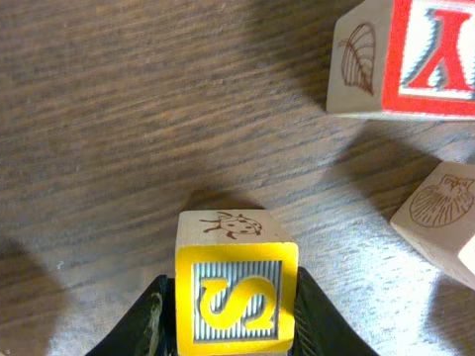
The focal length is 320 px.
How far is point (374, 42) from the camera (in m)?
0.080
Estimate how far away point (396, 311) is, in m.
0.123
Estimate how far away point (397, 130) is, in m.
0.111
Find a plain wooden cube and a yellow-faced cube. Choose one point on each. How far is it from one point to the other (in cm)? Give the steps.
Plain wooden cube: pixel (467, 218), depth: about 9.0 cm
Yellow-faced cube: pixel (237, 250), depth: about 7.7 cm
Gap in the image plane: about 6.6 cm
Depth gap = 9.0 - 7.7 = 1.3 cm
Total distance = sqrt(gap in the image plane^2 + depth gap^2) = sqrt(6.6^2 + 1.3^2) = 6.7 cm
